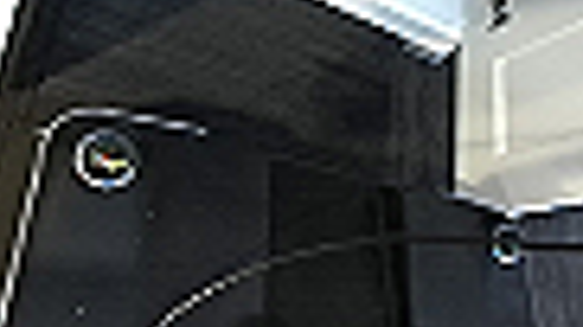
Which lies at a shorter distance from the camera: the surface at x=477, y=189 or the surface at x=60, y=285?
The surface at x=60, y=285, it seems.
Depth of the surface at x=336, y=112 from the viewer? Answer in cm.
Approximately 104.2cm.
Measure the surface at x=60, y=285 to the surface at x=394, y=125, straight line. Answer in cm.
That's roughly 75.2cm.
In three-dimensional space, how far apart are the surface at x=246, y=131 and the surface at x=35, y=272? Answer in cm.
I'd say 49.5cm.
Say which is nearer to the lens: the surface at x=35, y=272 or the surface at x=394, y=125.
the surface at x=35, y=272
